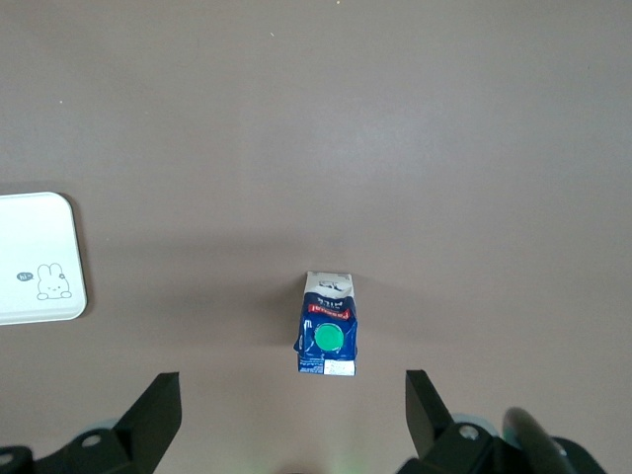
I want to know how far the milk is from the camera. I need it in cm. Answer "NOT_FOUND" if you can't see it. 45.6
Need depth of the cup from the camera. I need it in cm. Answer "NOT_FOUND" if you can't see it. NOT_FOUND
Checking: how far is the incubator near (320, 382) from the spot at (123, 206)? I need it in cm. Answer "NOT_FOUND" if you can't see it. NOT_FOUND
